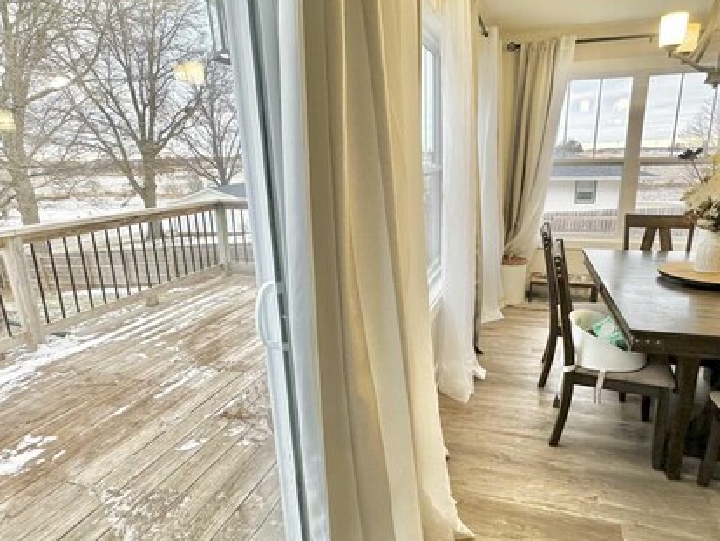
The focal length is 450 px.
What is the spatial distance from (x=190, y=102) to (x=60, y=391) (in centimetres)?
145

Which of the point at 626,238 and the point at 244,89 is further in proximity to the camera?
the point at 626,238

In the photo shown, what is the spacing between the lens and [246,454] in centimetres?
193

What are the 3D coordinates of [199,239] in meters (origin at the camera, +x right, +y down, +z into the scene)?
(-0.49, -0.09, 1.44)

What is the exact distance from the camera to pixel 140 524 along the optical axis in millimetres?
1635

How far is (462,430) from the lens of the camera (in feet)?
7.40

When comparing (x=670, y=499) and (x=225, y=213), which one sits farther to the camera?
(x=670, y=499)

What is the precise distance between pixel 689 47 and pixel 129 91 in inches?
112

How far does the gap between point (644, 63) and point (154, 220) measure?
14.2 ft

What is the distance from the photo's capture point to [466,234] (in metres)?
2.45

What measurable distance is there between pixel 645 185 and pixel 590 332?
266cm

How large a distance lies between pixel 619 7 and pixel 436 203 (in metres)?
2.21

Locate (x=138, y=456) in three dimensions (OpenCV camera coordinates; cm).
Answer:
(-91, 77, 193)

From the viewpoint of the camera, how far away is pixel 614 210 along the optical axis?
13.8 ft

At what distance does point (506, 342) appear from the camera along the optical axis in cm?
332

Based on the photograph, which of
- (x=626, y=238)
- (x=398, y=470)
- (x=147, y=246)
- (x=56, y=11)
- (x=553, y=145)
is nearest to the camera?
(x=56, y=11)

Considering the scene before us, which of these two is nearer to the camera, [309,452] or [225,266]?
[309,452]

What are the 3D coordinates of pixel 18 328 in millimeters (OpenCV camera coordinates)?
(-780, 137, 1102)

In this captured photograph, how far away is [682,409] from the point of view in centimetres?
176

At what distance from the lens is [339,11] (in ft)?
2.78

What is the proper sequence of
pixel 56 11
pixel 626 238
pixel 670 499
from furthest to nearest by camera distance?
pixel 626 238 → pixel 670 499 → pixel 56 11

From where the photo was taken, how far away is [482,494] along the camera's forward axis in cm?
181

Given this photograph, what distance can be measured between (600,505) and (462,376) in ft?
3.10
